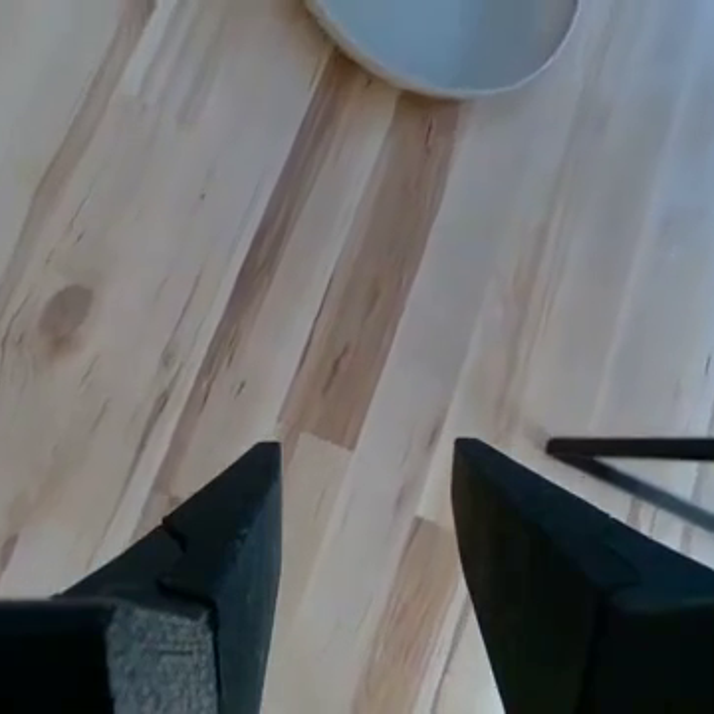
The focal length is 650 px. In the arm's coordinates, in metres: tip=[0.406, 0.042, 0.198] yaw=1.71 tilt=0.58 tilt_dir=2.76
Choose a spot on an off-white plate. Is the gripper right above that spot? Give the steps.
Off-white plate: pixel (451, 48)
Going straight down, the gripper lands at: (197, 452)
Error right in the picture ≈ 0.136 m
Error up in the picture ≈ 0.227 m
Picture right, in the arm's axes = (cos(yaw), sin(yaw)) = (cos(1.71), sin(1.71)) = (-0.139, 0.990)
Picture up, in the arm's axes = (-sin(yaw), cos(yaw)) = (-0.990, -0.139)
Move = error right * picture right + error up * picture up = 0.136 * (-0.139, 0.990) + 0.227 * (-0.990, -0.139) = (-0.244, 0.103) m
Goal = tip + move = (0.406, 0.042) + (-0.244, 0.103) = (0.162, 0.145) m
Length of the move = sqrt((-0.244)^2 + 0.103^2) = 0.265 m
Lined up (within 0.02 m)? 0.265 >= 0.02, so no
